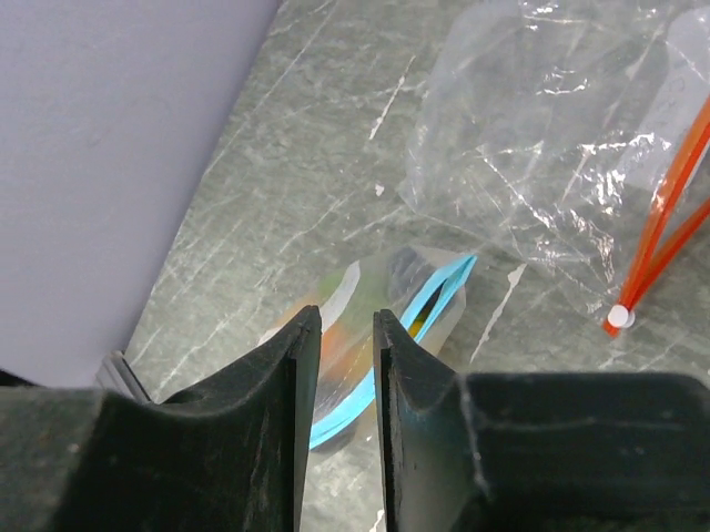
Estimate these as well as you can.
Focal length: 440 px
Between the spot at pixel (507,280) and the spot at pixel (118,364), what's closest to the camera?
the spot at pixel (507,280)
How far back from the lens is the spot at pixel (480,110)? No need to be exact. Say it as you would aloud.
four hundred twenty-nine millimetres
Say the depth of the spot at pixel (208,130). No need to be exact. Say it as you would aloud.
six hundred eighty-eight millimetres
How far does the spot at pixel (634,52) lie from the point of view of this shot? No need to be exact. Say it as you would aloud.
three hundred fifty-eight millimetres
